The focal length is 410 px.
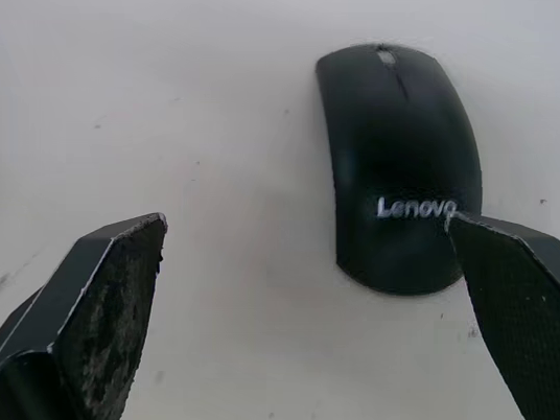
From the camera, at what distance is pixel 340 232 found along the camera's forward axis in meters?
0.148

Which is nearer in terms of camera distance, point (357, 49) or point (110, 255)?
point (110, 255)

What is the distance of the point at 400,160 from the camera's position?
0.468 ft

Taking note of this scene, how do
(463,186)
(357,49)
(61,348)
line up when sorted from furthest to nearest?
(357,49), (463,186), (61,348)

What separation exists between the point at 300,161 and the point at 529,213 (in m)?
0.090

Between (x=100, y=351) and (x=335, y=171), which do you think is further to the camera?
(x=335, y=171)

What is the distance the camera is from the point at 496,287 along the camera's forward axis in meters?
0.080

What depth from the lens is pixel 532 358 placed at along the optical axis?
0.231 ft

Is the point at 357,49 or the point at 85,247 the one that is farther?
the point at 357,49

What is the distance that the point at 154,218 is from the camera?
0.309 ft

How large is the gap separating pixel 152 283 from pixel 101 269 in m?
0.025

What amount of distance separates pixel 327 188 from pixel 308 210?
0.041ft

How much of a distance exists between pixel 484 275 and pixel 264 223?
84 mm

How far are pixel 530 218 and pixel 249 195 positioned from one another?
10.7 cm

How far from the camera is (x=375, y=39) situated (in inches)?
7.52

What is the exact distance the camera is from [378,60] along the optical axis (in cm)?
16.9

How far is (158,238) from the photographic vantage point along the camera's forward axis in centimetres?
9.4

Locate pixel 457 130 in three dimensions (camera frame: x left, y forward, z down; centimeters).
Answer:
(-6.3, 14.5, -2.8)

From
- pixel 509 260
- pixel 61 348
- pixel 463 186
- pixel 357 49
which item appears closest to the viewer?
pixel 61 348

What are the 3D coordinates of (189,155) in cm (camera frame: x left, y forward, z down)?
(3.7, 16.5, -2.2)

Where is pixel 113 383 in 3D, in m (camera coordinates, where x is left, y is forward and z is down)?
(0.028, 0.067, 0.029)

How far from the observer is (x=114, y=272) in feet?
0.224
